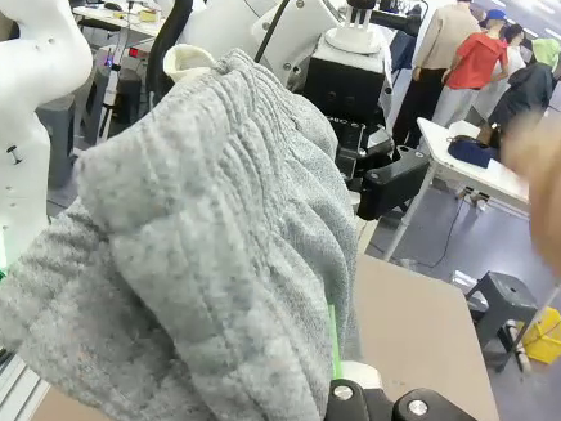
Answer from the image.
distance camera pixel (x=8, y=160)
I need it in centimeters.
Somewhere near 62.9cm.

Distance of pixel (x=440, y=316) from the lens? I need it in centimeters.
Somewhere near 79.0cm.

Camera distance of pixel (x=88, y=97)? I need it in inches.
103.7in.

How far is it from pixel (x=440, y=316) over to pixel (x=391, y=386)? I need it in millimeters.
Looks like 235mm.

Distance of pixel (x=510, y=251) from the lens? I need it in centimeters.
Roughly 331.8cm.

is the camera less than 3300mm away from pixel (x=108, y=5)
yes

